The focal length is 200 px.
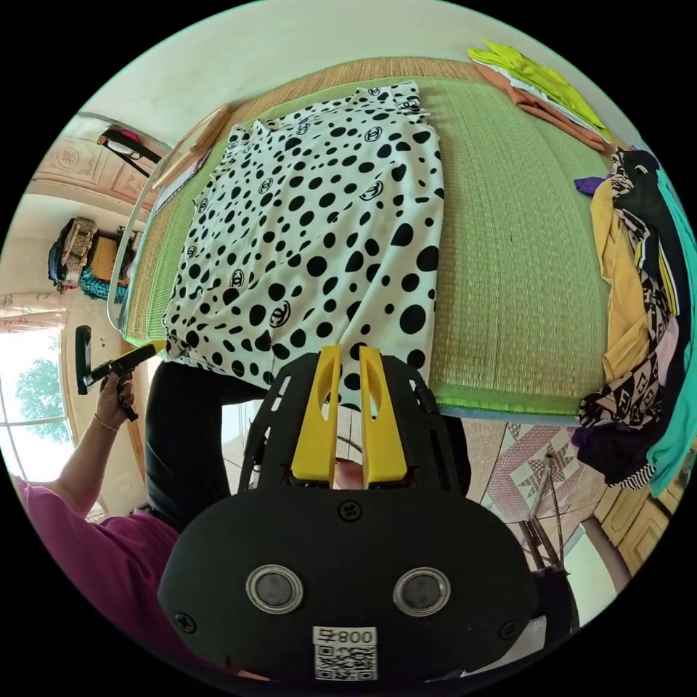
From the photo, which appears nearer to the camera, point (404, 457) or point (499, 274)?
point (404, 457)

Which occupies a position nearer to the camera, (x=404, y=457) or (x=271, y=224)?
(x=404, y=457)

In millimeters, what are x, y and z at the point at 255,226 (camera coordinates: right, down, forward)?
(-137, -179, 238)

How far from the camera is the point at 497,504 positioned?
0.529 meters

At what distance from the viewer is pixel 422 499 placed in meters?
0.046

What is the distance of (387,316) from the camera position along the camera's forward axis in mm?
179

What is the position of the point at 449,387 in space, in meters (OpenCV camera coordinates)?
(0.087, 0.030, 0.164)

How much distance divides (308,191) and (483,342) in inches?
10.74

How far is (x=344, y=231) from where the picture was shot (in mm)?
189

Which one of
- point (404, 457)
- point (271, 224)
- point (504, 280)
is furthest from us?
point (271, 224)

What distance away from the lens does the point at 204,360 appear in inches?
9.60

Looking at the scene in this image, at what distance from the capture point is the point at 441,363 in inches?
6.60

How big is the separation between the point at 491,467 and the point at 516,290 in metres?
0.705

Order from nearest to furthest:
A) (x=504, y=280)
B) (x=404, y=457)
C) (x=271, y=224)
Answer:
(x=404, y=457) < (x=504, y=280) < (x=271, y=224)

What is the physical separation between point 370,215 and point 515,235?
152 millimetres

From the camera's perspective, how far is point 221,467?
0.314m

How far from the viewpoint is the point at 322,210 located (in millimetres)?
206

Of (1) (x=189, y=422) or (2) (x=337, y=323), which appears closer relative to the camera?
(2) (x=337, y=323)

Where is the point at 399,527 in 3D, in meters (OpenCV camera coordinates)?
(0.013, 0.045, 0.040)

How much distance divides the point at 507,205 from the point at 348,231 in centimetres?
17.9

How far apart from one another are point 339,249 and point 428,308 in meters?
0.107

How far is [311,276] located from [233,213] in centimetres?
22.9

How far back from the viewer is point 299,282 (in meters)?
0.204
